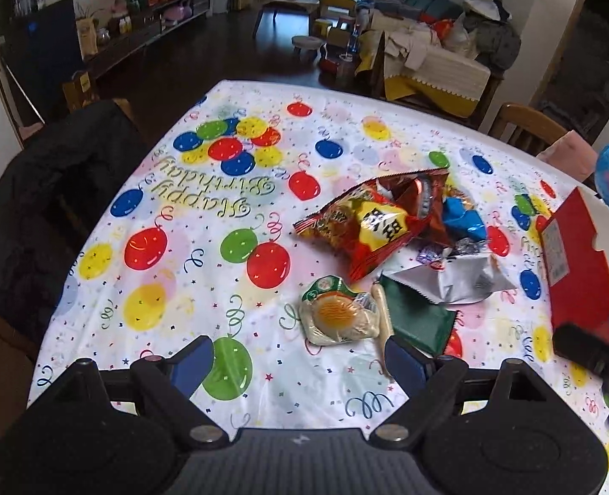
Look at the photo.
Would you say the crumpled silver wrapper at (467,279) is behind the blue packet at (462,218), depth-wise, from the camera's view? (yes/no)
No

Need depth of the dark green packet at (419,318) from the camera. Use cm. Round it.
27 centimeters

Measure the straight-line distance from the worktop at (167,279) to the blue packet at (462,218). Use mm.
311 millimeters

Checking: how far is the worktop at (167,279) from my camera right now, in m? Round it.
0.27 meters

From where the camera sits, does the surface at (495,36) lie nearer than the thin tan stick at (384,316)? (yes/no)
No

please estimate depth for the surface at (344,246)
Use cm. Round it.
28 centimeters

